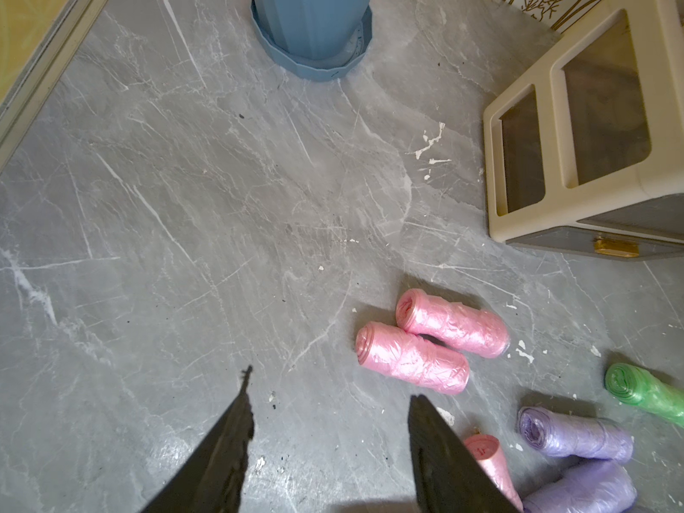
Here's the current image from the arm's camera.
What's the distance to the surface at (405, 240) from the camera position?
0.307 m.

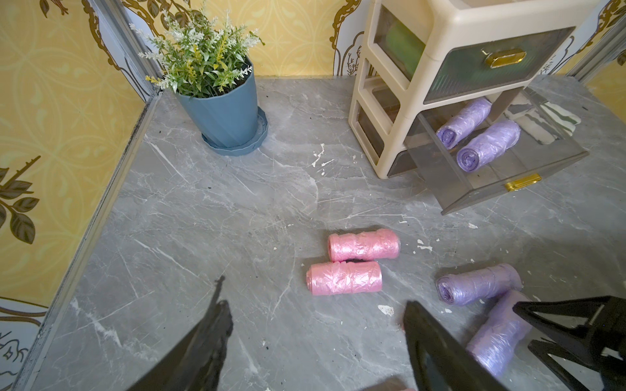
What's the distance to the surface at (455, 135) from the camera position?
0.309 m.

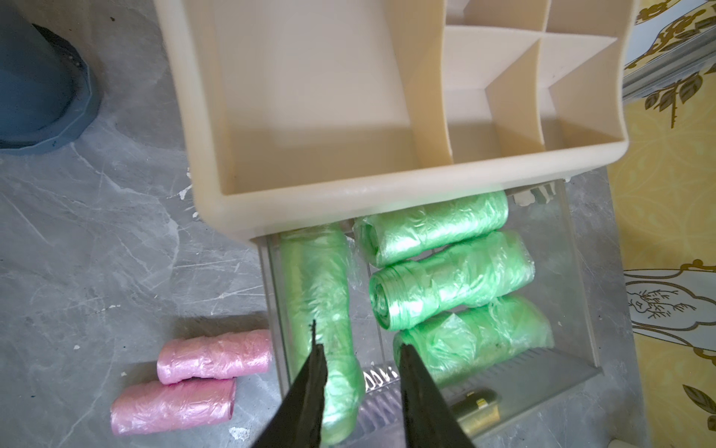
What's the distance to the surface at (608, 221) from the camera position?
0.501 m.

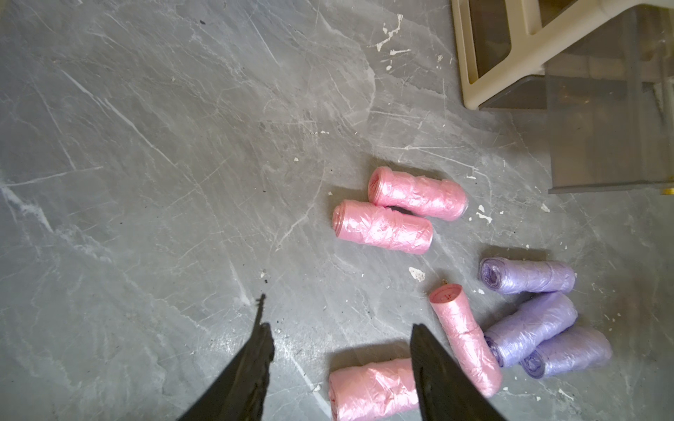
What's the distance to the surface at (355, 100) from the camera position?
0.272 m.

